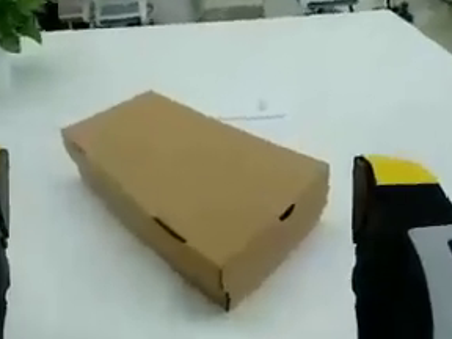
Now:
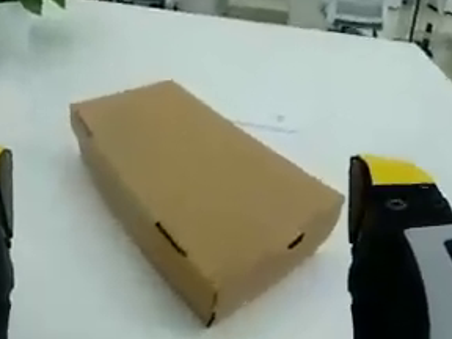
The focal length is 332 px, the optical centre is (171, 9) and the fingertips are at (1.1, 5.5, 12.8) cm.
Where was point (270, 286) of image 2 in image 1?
[281, 261]
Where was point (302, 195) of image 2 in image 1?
[290, 171]
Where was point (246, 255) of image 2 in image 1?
[244, 232]
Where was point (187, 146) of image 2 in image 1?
[173, 146]
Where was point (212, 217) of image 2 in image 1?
[206, 204]
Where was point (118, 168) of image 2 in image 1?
[117, 179]
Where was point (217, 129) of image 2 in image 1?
[202, 127]
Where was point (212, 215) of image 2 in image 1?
[205, 203]
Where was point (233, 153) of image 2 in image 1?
[219, 145]
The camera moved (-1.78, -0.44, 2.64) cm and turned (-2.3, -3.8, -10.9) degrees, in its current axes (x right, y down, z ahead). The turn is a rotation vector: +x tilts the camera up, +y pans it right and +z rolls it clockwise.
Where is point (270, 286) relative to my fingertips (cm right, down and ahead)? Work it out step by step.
Match in image 1: (281, 261)
Lens distortion: too large to triangulate
Estimated depth ≈ 22.0 cm
Right of the camera ≈ 9.3 cm
Down from the camera ≈ 26.2 cm
From the fingertips = (right, down, depth) - fingertips = (9.3, 26.2, 22.0) - (1.1, 5.5, 12.8) = (8.2, 20.7, 9.2) cm
Would the fingertips close on that exact spot? no
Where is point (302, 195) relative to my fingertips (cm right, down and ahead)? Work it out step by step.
Match in image 1: (290, 171)
Lens distortion: too large to triangulate
Estimated depth ≈ 24.8 cm
Right of the camera ≈ 11.7 cm
Down from the camera ≈ 16.8 cm
From the fingertips = (right, down, depth) - fingertips = (11.7, 16.8, 24.8) - (1.1, 5.5, 12.8) = (10.6, 11.3, 12.0) cm
Would the fingertips close on that exact spot? no
